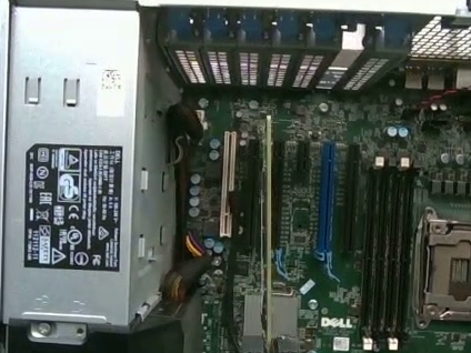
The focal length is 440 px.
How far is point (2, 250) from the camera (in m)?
0.225
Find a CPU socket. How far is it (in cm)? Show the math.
Location: (460, 265)
Edge pixels: (458, 320), (461, 221)
Size in the image = sqrt((461 - 458)**2 + (320 - 221)**2) = 99 px
Real size ~ 8.3 cm
Distance = focal length * real size / size in the image = 440 * 8.3 / 99 = 36.9 cm
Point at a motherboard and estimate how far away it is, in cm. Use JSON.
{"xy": [418, 210], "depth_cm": 36.6}
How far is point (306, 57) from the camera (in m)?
0.274
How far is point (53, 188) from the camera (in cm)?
22.4
